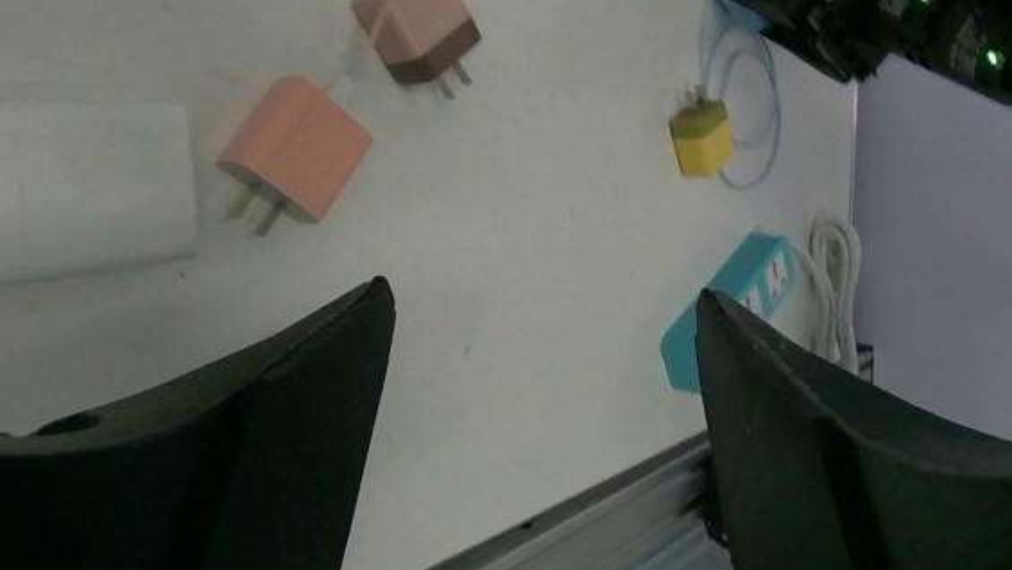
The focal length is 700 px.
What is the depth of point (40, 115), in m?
0.20
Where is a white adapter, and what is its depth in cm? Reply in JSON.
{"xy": [97, 176], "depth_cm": 21.4}
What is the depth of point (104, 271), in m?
0.24
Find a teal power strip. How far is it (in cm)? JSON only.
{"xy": [758, 275], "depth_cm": 55.1}
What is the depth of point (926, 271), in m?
0.80
